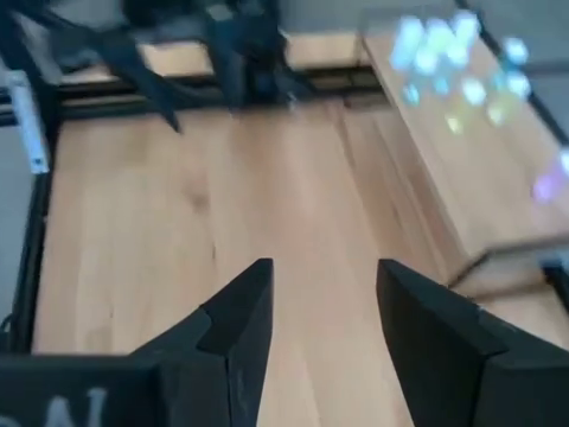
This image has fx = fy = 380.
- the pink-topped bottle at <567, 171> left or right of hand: right
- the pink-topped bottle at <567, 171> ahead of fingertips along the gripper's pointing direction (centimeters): 31.0
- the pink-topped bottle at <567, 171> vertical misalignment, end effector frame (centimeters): 4.9 down
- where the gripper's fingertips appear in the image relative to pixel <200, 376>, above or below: above
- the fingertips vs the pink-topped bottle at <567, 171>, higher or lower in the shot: lower
